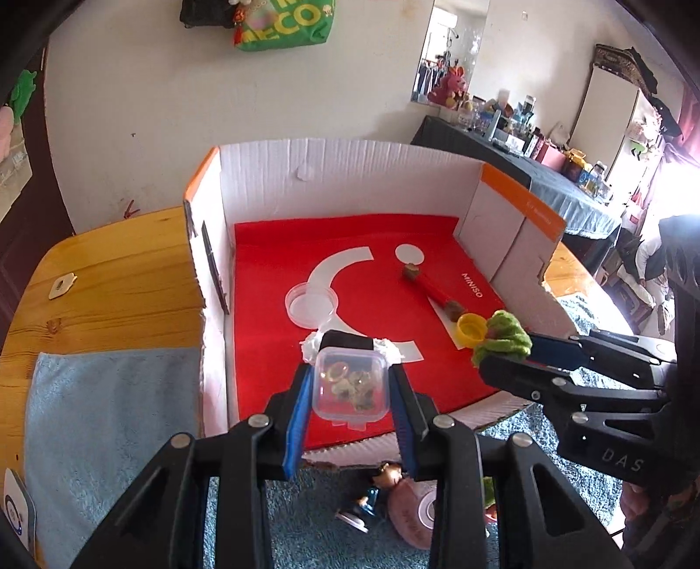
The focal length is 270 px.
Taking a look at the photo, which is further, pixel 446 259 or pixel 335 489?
pixel 446 259

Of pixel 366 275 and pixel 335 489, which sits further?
pixel 366 275

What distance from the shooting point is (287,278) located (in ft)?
0.767

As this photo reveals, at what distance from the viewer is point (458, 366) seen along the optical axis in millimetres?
194

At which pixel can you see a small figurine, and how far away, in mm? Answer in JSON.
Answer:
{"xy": [368, 499], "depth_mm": 119}

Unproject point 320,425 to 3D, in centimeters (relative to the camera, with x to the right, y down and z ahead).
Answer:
(-1.8, 7.4, 15.1)

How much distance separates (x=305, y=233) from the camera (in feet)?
0.863

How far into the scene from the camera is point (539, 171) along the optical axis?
2.494 feet

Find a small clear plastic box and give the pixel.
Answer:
(351,388)

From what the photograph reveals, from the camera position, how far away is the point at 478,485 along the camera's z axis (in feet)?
0.164

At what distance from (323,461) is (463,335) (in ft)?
0.486

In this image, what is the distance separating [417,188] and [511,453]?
0.265m

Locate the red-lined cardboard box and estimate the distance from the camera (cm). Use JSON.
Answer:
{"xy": [333, 175], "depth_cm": 23.3}

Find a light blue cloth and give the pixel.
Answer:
(110, 416)

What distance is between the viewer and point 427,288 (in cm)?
24.1

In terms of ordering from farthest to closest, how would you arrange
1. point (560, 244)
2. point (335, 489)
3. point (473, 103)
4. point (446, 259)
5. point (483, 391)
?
point (473, 103) > point (560, 244) > point (446, 259) > point (483, 391) > point (335, 489)

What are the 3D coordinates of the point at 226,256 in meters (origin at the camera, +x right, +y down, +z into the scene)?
(-0.109, -0.042, 0.216)

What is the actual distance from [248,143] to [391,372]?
0.676ft

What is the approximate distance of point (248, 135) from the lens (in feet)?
2.976

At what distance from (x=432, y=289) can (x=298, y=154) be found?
173 mm

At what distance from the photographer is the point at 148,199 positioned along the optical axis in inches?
36.48
